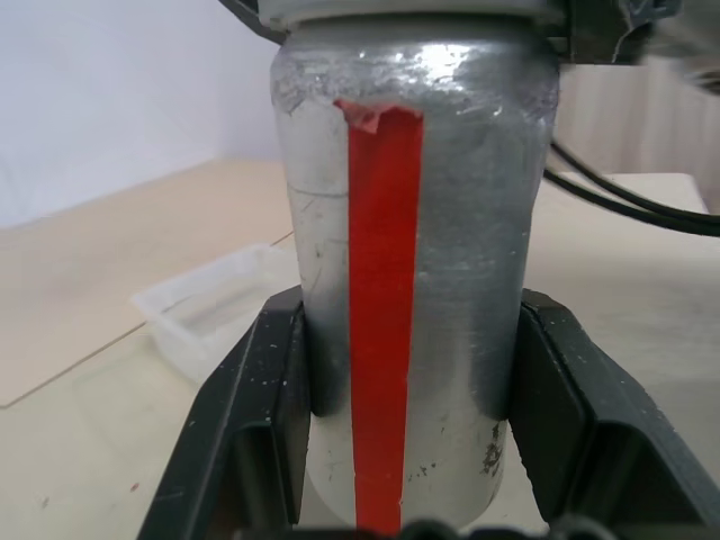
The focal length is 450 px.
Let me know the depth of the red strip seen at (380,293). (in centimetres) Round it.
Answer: 7
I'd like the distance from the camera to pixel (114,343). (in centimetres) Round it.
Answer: 28
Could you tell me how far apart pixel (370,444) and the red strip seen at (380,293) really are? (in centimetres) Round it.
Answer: 3
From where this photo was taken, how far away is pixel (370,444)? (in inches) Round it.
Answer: 3
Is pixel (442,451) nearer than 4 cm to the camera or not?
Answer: No
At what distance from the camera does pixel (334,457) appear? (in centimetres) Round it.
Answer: 9
